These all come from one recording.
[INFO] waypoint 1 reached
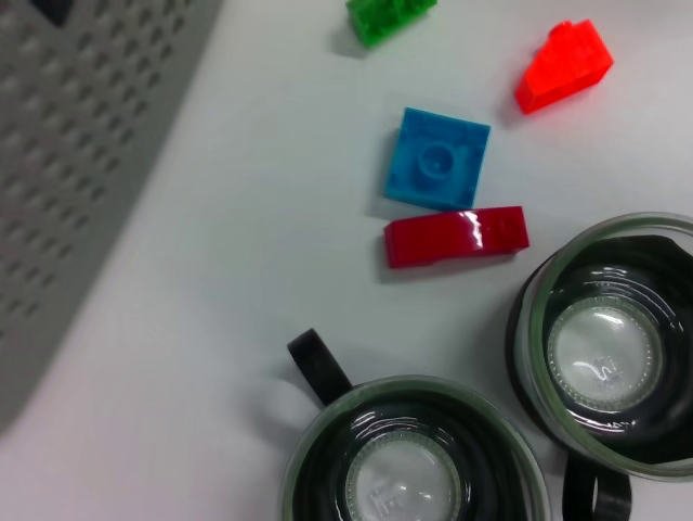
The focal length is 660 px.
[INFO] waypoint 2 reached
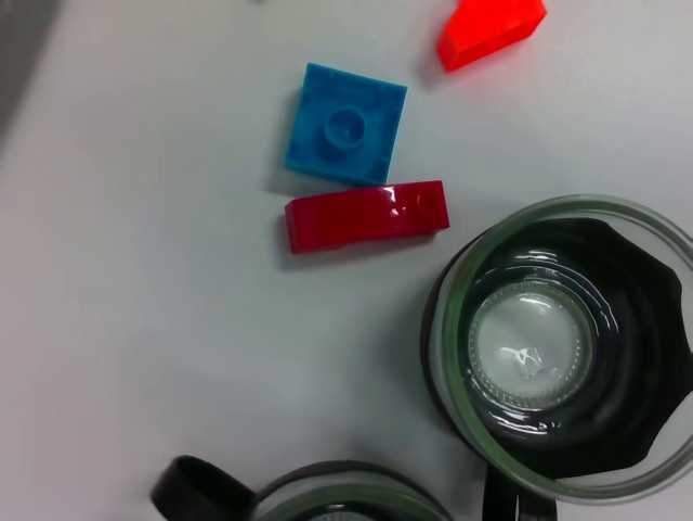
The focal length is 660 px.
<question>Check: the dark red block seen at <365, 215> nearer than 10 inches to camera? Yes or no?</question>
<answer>yes</answer>
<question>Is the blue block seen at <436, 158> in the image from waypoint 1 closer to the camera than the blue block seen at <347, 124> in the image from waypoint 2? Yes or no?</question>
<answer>no</answer>
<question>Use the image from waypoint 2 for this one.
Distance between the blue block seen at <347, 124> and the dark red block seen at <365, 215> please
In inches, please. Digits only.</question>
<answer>1.2</answer>
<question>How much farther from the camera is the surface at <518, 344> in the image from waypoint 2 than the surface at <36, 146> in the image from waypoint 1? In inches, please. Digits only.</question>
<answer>1.5</answer>
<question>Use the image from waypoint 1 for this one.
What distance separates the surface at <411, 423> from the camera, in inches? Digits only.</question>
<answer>8.4</answer>
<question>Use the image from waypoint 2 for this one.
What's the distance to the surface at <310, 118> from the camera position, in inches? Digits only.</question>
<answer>8.1</answer>
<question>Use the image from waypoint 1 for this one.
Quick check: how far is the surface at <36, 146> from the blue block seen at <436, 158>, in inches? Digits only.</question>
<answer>5.2</answer>
